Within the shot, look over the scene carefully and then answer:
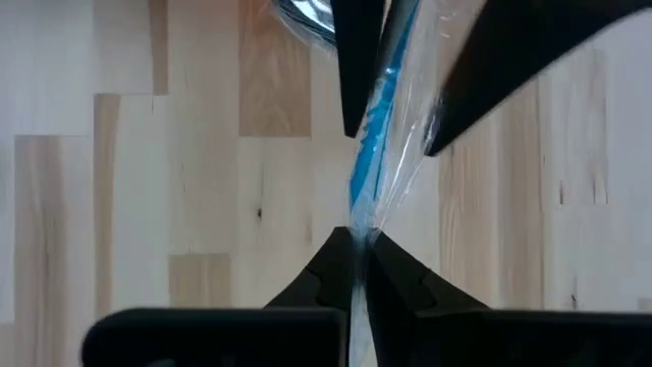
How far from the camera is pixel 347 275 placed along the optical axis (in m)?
0.072

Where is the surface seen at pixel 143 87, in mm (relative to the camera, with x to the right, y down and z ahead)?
(-112, -60, 202)

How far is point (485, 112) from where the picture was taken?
0.082m

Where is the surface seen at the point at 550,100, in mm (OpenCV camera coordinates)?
(161, -60, 235)

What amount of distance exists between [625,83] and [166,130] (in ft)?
1.065

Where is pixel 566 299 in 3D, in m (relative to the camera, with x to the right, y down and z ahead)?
(0.171, 0.081, 0.233)

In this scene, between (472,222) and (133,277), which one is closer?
(133,277)

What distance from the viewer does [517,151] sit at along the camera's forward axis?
0.231m

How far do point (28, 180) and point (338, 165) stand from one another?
0.606ft

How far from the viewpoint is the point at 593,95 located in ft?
0.785

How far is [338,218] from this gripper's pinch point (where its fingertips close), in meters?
0.105

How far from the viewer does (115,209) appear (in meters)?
0.198

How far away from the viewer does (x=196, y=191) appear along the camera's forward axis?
0.668 feet

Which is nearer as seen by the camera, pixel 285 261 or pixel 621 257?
pixel 285 261

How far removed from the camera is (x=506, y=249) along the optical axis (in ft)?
0.747

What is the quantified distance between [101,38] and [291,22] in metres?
0.117

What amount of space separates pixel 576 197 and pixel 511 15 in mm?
225

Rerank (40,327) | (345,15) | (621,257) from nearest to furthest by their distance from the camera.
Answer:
(345,15) → (40,327) → (621,257)

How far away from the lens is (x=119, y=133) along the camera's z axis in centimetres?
19.9

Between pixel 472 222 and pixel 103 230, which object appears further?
pixel 472 222

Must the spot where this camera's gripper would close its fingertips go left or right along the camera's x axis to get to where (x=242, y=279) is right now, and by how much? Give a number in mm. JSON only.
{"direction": "left", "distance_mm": 62}

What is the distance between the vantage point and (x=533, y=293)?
229mm

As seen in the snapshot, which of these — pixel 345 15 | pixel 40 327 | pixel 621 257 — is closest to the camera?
pixel 345 15

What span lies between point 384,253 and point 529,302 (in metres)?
0.203

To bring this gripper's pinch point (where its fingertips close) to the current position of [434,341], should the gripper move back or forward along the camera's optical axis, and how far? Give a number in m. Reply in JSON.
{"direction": "back", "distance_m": 0.060}

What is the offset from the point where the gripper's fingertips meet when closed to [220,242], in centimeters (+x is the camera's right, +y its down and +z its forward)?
(-7.6, 1.7, 9.6)

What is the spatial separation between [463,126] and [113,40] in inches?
8.44
